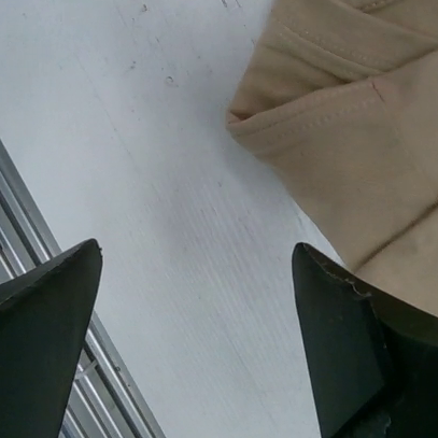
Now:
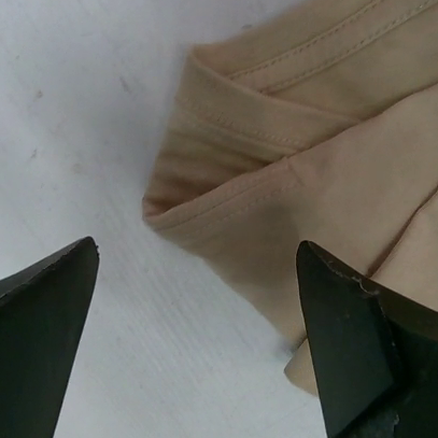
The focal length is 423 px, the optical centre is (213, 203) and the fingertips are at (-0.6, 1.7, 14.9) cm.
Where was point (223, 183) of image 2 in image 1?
[302, 96]
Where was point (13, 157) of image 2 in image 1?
[113, 68]
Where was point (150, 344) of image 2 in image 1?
[213, 257]
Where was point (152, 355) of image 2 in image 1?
[213, 267]
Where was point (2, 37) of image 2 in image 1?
out of view
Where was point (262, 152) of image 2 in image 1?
[347, 71]
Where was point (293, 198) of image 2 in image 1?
[371, 116]
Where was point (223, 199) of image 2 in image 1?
[300, 112]
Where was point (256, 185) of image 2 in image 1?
[337, 100]
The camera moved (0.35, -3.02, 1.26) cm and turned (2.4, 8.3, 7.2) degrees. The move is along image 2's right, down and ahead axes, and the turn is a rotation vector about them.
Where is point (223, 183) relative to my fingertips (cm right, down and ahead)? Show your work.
Match in image 1: (302, 96)
Lens distortion: small
Corrected for the turn = (302, 96) rotated by (-2.4, -8.3, -7.2) degrees = (227, 110)
Parallax in y = 110 - 183 = -73 px
Pixels from centre = 110 - 203 = -93 px
Depth = (focal length × move down - pixels from centre × move ahead) / parallax = (423 × (-3.02) - (-93) × 1.26) / (-73) = (-1277.46 - (-117.18)) / (-73) = -1160.28 / (-73) = 15.9 cm
Right of the camera = (x - centre x) × depth / focal length = (223 - 213) × 15.9 / 423 = 0.4 cm
Down from the camera = (y - centre y) × depth / focal length = (183 - 203) × 15.9 / 423 = -0.8 cm
Offset = (right, down, depth) - fingertips = (0.4, -0.8, 15.9) - (-0.6, 1.7, 14.9) = (1.0, -2.5, 1.0) cm
Is that point where the fingertips would close? no
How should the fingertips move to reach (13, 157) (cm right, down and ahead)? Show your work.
Match in image 1: (113, 68)
Lens distortion: small
Corrected for the turn = (113, 68) rotated by (-2.4, -8.3, -7.2) degrees = (31, 99)
Parallax in y = 99 - 157 = -58 px
Pixels from centre = 99 - 203 = -104 px
Depth = (focal length × move down - pixels from centre × move ahead) / parallax = (423 × (-3.02) - (-104) × 1.26) / (-58) = (-1277.46 - (-131.04)) / (-58) = -1146.42 / (-58) = 19.8 cm
Right of the camera = (x - centre x) × depth / focal length = (13 - 213) × 19.8 / 423 = -9.4 cm
Down from the camera = (y - centre y) × depth / focal length = (157 - 203) × 19.8 / 423 = -2.2 cm
Offset = (right, down, depth) - fingertips = (-9.4, -2.2, 19.8) - (-0.6, 1.7, 14.9) = (-8.8, -3.9, 4.9) cm
Is that point where the fingertips would close? no
